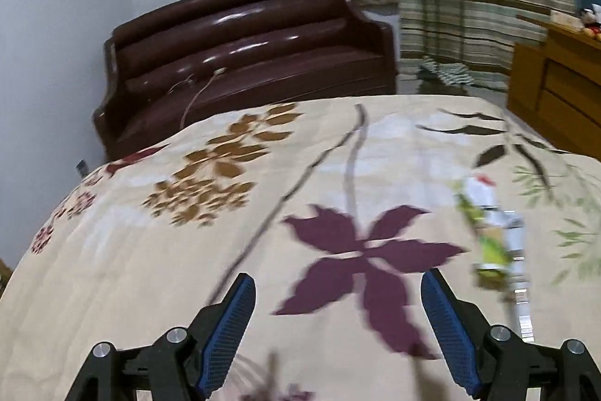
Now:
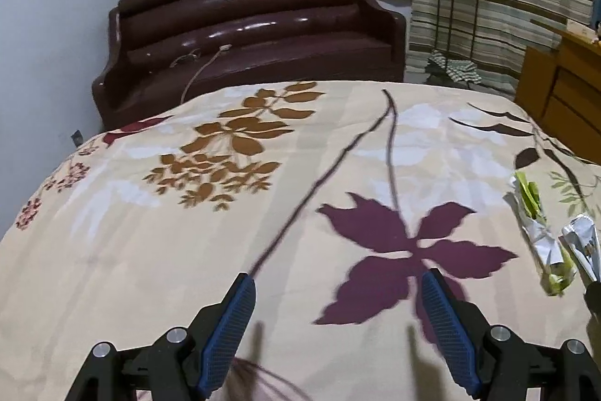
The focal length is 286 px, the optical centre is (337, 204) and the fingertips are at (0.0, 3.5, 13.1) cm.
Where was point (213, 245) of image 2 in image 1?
[198, 256]
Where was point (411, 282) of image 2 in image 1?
[357, 278]
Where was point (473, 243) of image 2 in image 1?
[421, 241]
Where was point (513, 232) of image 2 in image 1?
[463, 228]
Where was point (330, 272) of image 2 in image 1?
[289, 272]
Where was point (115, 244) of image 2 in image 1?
[119, 261]
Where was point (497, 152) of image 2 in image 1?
[459, 154]
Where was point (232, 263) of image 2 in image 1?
[212, 271]
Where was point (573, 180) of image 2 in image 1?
[540, 172]
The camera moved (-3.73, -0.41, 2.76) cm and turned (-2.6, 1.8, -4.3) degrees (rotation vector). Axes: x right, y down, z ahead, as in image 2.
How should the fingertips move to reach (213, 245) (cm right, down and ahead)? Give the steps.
Match in image 1: (198, 256)
Lens distortion: too large to triangulate
Depth by eye ≈ 17.5 cm
Right of the camera ≈ -8.2 cm
Down from the camera ≈ 2.7 cm
Offset = (right, down, depth) − fingertips = (-8.2, 2.7, 17.5) − (0.0, 3.5, 13.1) = (-8.2, -0.8, 4.4) cm
Between the fingers? no
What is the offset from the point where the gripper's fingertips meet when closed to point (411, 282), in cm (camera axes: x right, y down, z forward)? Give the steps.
Match in image 1: (357, 278)
Lens distortion: small
Without the rotation = (357, 278) rotated by (2.6, -1.8, 4.3) degrees = (343, 265)
Shift in x = 343 − 411 = -68 px
Pixels from centre = 343 − 337 = 6 px
Depth = (focal length × move right − pixels from centre × move ahead) ÷ shift = (286 × (-3.73) − 6 × 2.76) ÷ (-68) = (-1066.78 − 16.56) ÷ (-68) = -1083.34 ÷ (-68) = 15.9 cm
Right of the camera ≈ 4.3 cm
Down from the camera ≈ 4.5 cm
Offset = (right, down, depth) − fingertips = (4.3, 4.5, 15.9) − (0.0, 3.5, 13.1) = (4.3, 1.0, 2.8) cm
Between the fingers? no
